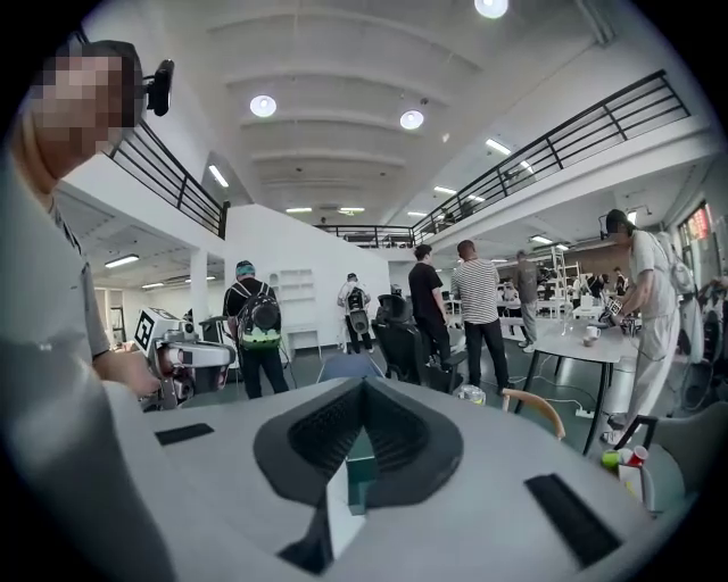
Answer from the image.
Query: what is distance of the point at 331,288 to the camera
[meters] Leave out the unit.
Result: 3.89
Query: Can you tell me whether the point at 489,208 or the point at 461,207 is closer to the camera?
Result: point at 489,208
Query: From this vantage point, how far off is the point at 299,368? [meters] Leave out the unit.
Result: 2.98
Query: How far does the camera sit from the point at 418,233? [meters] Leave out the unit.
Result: 6.33
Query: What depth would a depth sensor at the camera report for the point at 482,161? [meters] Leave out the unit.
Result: 4.46
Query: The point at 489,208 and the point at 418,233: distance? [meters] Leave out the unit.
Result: 3.55
